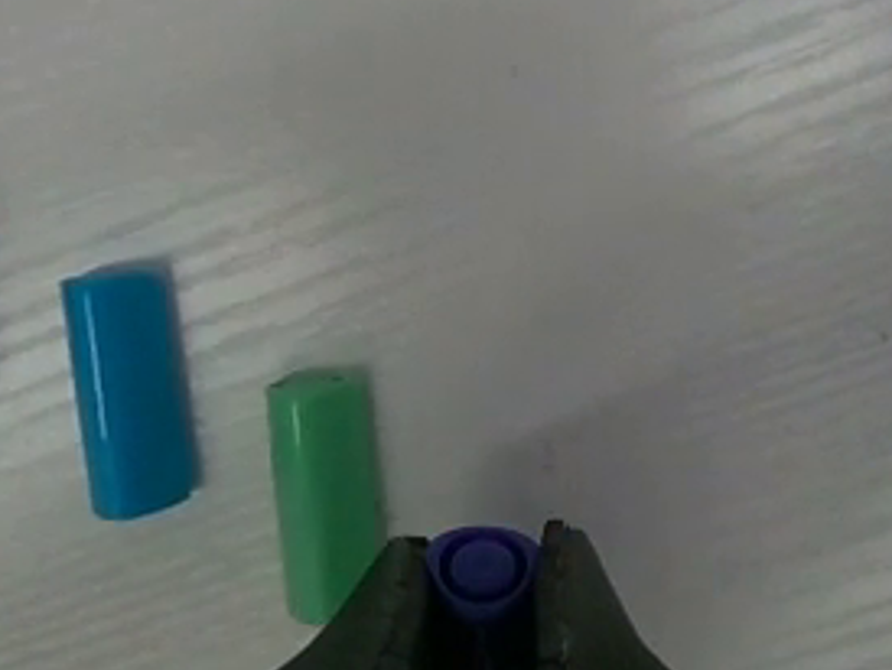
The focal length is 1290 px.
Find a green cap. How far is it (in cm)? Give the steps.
Position in the image: (323, 447)
Opposite edges: (279, 500), (379, 489)
Span in the image = sqrt((379 - 279)^2 + (500 - 489)^2) = 101 px
Actual span: about 1.3 cm
Depth = focal length * actual span / span in the image = 1290 * 1.3 / 101 = 16.6 cm
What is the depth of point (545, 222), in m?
0.161
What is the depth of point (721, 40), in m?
0.156
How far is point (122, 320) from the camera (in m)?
0.158
